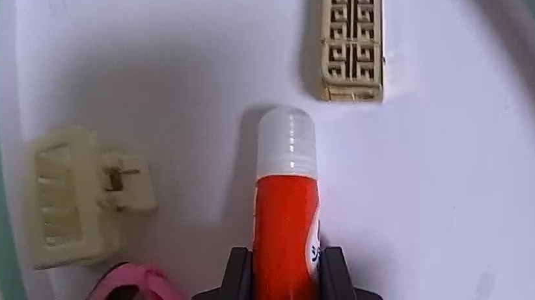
Point to a white cap, then give the depth in cm. Format: JSON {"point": [287, 145], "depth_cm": 12.1}
Check whether the camera can see a gold patterned bar clip. Format: JSON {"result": true}
